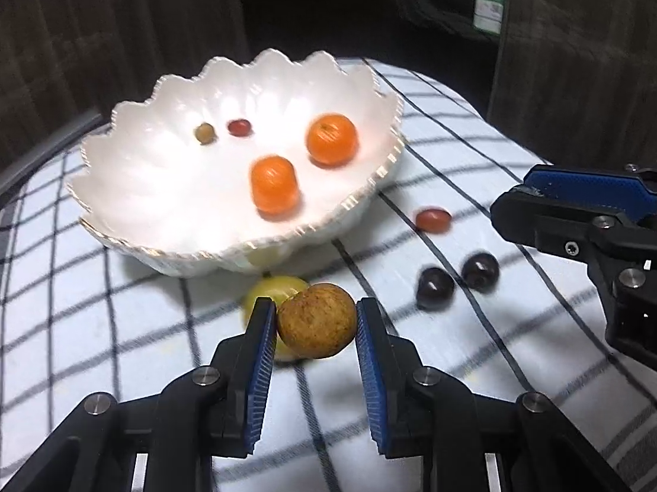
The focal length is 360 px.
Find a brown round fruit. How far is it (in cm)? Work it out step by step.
Location: (317, 319)
Opposite edges: (278, 320), (356, 320)
Size in pixels = 356 - 278 = 78 px
Real size ~ 2.5 cm
Depth = focal length * real size / size in pixels = 360 * 2.5 / 78 = 11.5 cm
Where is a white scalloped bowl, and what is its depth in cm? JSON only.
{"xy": [166, 199], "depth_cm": 31.3}
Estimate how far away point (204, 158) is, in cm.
35.2
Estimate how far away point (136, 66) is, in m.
0.656
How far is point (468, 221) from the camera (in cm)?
26.9
